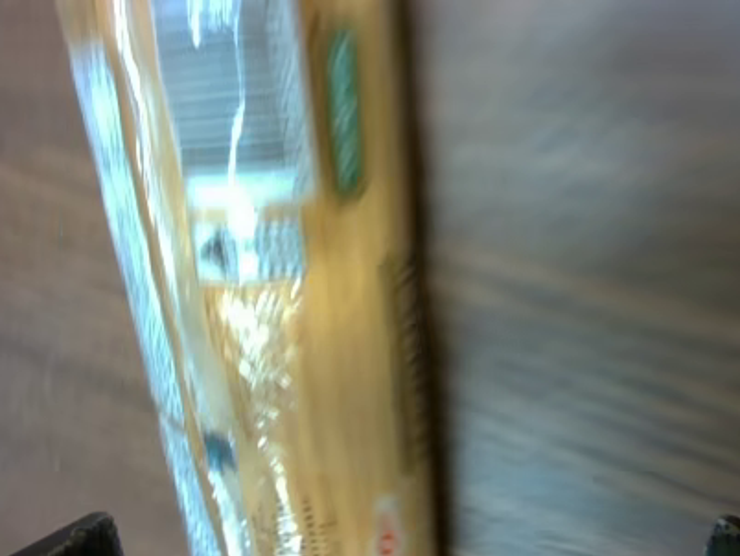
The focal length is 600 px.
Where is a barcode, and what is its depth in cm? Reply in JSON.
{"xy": [229, 54], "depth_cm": 11.1}
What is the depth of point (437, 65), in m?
0.132
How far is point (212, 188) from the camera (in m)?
0.120
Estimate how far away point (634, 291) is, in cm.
13.4
